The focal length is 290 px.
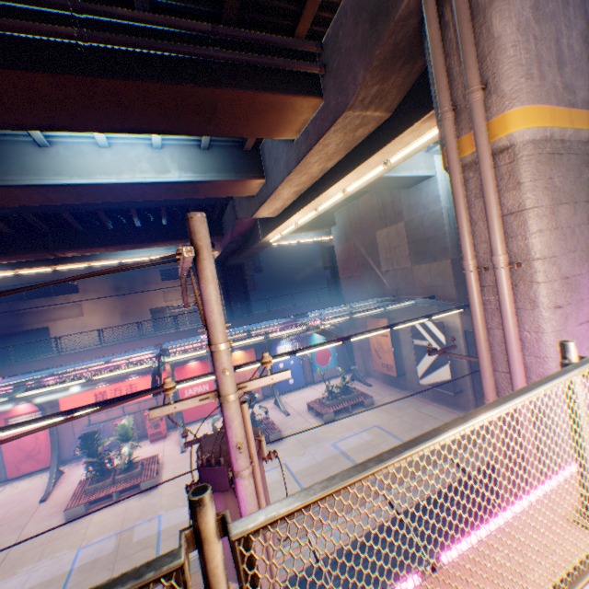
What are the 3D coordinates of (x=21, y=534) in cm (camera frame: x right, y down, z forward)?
(-1247, 1096, 1346)

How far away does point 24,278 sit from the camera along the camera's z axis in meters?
35.3

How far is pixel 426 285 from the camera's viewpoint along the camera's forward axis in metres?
18.8

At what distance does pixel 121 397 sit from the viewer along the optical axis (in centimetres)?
912

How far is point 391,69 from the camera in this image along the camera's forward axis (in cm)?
640

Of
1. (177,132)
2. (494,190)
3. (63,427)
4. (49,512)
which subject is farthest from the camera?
(63,427)

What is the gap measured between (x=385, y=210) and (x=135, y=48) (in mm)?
17897

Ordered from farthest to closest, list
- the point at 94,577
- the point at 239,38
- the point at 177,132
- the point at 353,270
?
the point at 353,270
the point at 94,577
the point at 177,132
the point at 239,38

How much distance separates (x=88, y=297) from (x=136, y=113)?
3821 cm

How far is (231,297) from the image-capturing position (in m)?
33.1

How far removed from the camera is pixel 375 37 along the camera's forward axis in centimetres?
591

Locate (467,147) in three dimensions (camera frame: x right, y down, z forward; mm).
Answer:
(3021, -2556, 5129)

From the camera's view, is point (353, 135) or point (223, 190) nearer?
point (353, 135)

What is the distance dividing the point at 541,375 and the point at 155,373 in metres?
10.8

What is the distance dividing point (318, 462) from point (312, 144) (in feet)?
47.3

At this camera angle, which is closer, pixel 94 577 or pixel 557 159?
pixel 557 159

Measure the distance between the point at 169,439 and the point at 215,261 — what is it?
18.7 m

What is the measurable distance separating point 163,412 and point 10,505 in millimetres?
21503

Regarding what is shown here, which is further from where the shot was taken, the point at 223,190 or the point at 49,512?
the point at 49,512

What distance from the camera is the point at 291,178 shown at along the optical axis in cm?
1096

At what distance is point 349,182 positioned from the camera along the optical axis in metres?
10.7

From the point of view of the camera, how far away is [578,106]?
193 inches

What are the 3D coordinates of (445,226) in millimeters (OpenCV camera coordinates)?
(8683, -3880, 16891)
